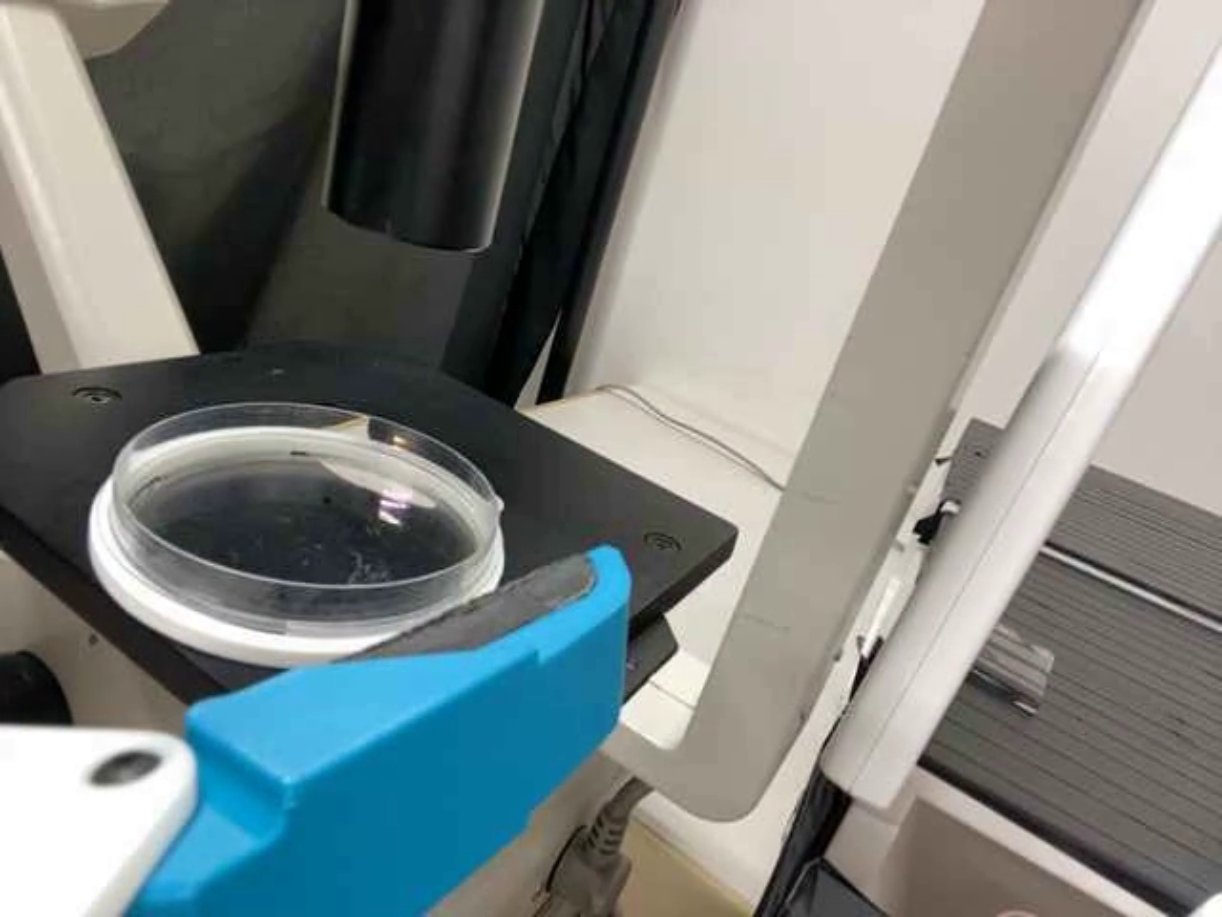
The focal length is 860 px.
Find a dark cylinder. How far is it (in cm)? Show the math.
Pixel: (430, 86)
Opposite edges: (336, 103), (514, 128)
Apparent span = sqrt((514 - 336)^2 + (128 - 103)^2) = 180 px
Actual span: about 4.3 cm
Distance from the camera = focal length * actual span / apparent span = 860 * 4.3 / 180 = 20.5 cm
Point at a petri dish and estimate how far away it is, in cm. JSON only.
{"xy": [264, 533], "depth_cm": 22.0}
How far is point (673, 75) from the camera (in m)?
0.980
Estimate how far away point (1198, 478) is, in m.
0.797
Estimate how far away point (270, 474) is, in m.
0.243
